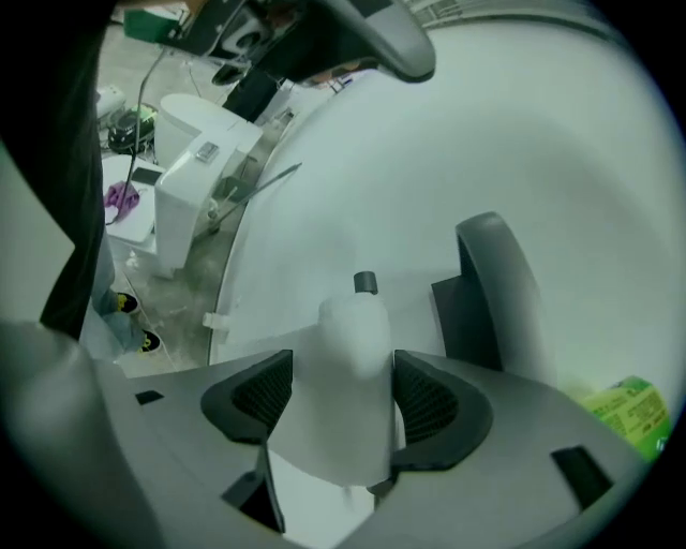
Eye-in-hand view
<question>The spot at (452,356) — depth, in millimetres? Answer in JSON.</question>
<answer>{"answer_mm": 118}</answer>
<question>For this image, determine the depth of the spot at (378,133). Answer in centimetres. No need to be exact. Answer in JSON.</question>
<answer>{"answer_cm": 31}</answer>
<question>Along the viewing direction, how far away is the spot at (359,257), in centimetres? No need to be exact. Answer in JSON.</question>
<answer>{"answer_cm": 23}</answer>
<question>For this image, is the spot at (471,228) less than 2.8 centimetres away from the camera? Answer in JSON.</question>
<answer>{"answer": false}</answer>
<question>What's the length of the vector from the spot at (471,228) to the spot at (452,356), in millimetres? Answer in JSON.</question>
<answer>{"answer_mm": 116}</answer>
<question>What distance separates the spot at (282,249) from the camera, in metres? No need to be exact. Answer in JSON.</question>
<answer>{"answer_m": 0.41}</answer>
